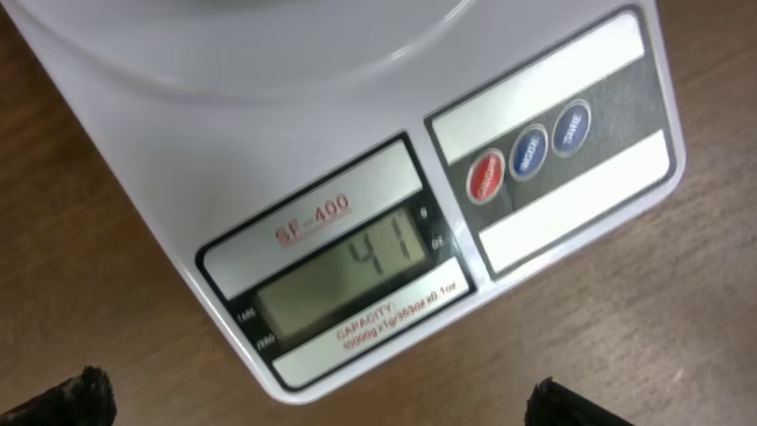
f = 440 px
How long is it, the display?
Approximately 51 millimeters.

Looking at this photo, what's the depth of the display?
I'd estimate 130 millimeters.

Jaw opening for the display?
My estimate is 17 millimeters.

